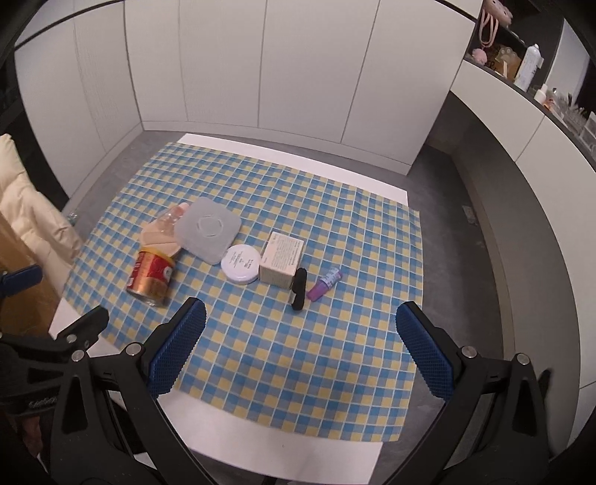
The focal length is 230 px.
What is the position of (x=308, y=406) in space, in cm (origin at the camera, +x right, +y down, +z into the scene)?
(1.2, 20.6, 22.1)

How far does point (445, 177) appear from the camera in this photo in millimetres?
1344

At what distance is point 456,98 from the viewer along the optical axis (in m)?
1.177

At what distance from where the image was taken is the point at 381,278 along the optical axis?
333 millimetres

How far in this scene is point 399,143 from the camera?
109.5cm

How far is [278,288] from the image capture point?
30.5 centimetres

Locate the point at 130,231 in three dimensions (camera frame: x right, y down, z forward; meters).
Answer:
(-0.290, -0.007, 0.317)

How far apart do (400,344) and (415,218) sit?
0.822ft

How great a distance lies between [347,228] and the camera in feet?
1.243

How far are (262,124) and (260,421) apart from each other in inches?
50.43

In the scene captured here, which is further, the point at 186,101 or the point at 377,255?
the point at 186,101

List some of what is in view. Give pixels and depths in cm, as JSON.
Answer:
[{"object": "red can", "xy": [151, 273], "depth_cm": 23.8}, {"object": "white round compact", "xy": [240, 263], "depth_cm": 30.1}, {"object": "purple tube", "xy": [324, 284], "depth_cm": 30.0}, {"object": "translucent square container", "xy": [208, 228], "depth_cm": 30.2}, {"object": "black tube", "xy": [299, 284], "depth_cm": 26.0}, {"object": "beige carton", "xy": [282, 259], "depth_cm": 27.2}]

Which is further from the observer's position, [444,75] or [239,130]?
[239,130]

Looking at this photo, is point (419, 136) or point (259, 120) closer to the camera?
point (419, 136)

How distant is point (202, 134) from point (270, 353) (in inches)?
54.13

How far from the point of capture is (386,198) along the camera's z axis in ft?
1.437

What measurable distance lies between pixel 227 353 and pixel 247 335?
35 mm

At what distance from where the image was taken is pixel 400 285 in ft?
1.081
